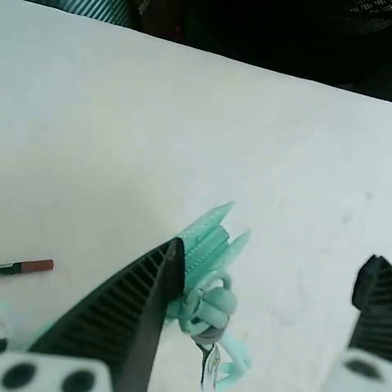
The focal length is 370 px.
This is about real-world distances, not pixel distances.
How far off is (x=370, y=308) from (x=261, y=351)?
0.223 metres

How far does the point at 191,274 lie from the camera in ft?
0.499

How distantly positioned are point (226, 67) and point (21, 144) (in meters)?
0.220

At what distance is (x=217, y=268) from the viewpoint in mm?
155

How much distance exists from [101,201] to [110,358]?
0.875 ft

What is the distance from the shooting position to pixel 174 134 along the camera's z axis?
1.192 feet

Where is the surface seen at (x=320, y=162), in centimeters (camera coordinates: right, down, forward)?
(12.0, -3.3, 35.2)

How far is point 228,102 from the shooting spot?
37.6 centimetres

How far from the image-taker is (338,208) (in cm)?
33.6

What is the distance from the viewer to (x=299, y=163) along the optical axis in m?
0.352

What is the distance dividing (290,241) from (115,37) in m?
0.284

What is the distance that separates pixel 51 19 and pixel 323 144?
325mm

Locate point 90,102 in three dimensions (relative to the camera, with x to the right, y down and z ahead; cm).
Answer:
(-10.7, -9.5, 37.6)

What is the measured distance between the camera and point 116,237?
328 mm

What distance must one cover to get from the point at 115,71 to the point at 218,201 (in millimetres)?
178

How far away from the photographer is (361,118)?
368mm

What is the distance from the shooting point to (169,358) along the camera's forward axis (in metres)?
0.295

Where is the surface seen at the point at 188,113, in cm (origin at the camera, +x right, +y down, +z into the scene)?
(-0.7, -8.4, 37.2)
